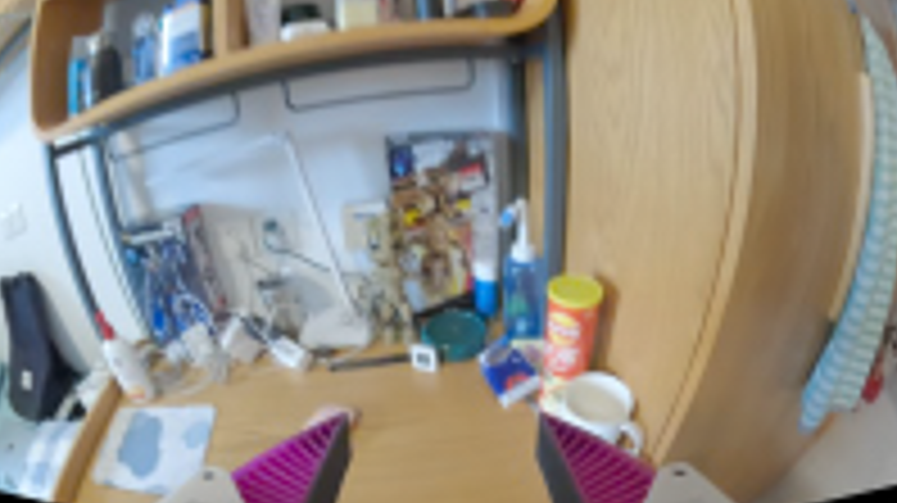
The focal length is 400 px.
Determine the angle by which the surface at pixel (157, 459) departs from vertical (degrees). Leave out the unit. 90
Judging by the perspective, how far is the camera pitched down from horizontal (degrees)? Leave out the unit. 25
